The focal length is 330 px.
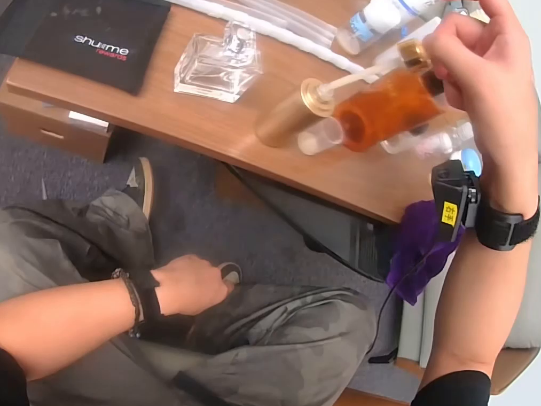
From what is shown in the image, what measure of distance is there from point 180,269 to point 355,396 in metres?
0.52

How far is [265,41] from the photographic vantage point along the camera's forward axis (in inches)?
14.73

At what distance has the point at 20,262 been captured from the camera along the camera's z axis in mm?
288

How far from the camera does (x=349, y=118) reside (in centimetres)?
41.8

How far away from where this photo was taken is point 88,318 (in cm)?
28.9

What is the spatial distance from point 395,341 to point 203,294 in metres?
1.09

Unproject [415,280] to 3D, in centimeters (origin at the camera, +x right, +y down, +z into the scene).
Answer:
(20.9, 10.7, 42.7)

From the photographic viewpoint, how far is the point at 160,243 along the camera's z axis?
85.0 centimetres

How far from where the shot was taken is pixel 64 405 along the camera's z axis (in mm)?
298

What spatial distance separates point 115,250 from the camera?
678mm

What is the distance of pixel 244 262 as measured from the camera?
3.279 feet

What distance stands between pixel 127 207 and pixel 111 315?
19.69 inches

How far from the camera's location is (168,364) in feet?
1.64

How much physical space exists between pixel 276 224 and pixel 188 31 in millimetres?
818

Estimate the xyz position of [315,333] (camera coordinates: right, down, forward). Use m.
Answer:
(0.073, 0.196, 0.470)

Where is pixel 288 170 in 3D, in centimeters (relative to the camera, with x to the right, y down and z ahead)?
(2.1, -3.6, 36.5)
